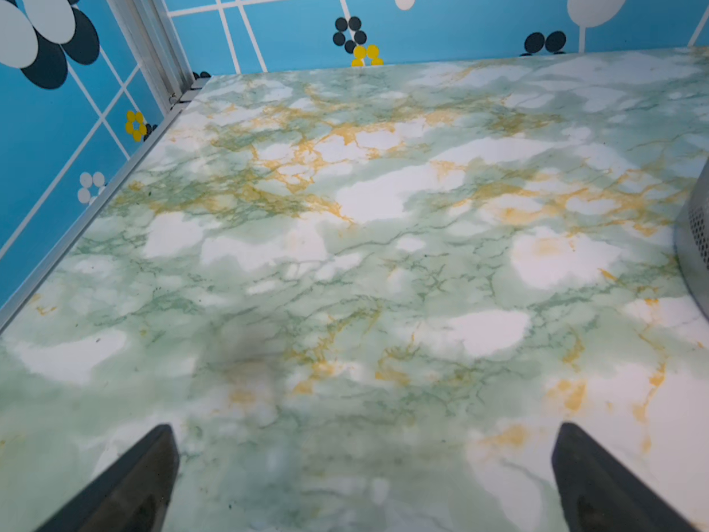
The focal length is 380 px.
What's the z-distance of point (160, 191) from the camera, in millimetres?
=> 310 millimetres
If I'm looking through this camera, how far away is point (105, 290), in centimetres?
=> 25.2 centimetres
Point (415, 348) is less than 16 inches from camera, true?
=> yes
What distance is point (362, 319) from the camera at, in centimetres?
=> 21.2 centimetres
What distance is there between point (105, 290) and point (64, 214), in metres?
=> 0.117 metres
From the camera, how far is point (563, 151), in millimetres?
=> 277 millimetres
